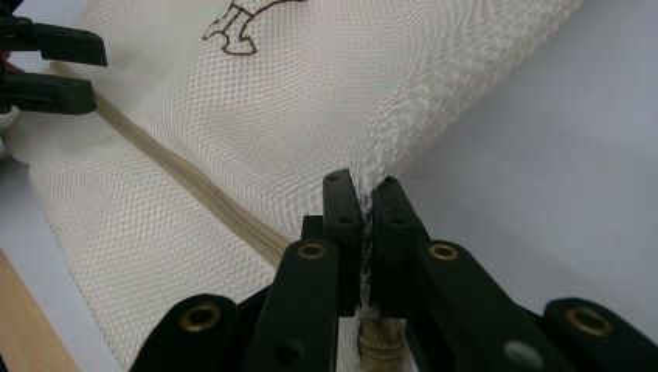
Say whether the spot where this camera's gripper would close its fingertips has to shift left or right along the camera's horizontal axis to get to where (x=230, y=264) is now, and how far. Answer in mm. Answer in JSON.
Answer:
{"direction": "left", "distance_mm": 61}

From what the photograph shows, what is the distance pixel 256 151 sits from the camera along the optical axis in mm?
193

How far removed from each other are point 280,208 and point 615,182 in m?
0.144

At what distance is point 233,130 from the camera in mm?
206

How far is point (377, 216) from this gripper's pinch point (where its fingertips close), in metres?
0.025

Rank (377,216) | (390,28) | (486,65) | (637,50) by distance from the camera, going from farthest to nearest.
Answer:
1. (390,28)
2. (637,50)
3. (486,65)
4. (377,216)

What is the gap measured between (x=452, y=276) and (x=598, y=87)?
150 mm

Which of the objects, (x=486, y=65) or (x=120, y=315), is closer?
(x=486, y=65)

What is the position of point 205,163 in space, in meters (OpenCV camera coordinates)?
(-0.074, -0.013, 0.203)

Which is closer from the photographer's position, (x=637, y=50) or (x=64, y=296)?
(x=637, y=50)

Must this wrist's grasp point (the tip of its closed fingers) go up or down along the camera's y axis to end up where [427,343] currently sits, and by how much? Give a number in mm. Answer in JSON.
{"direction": "down", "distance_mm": 25}

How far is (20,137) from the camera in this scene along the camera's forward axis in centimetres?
26.9

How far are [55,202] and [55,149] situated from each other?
0.151 feet

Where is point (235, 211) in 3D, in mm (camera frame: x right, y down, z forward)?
(-52, 14, 187)

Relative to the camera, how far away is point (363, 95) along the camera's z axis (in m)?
0.187

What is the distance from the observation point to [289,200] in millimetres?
159

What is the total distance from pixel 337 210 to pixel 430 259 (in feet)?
0.089

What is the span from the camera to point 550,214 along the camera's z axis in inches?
5.62

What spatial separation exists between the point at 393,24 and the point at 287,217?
129 mm

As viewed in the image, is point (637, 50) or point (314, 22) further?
point (314, 22)

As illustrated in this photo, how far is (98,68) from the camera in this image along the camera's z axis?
0.284 meters

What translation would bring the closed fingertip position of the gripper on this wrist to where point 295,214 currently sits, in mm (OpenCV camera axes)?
(-23, 6, 38)

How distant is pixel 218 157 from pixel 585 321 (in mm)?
183

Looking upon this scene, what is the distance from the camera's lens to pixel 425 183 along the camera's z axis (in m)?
0.164

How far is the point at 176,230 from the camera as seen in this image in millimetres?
200

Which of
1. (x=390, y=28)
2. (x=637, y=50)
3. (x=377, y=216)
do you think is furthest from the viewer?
(x=390, y=28)

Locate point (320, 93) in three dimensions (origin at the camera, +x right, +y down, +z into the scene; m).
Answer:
(-0.005, -0.054, 0.199)
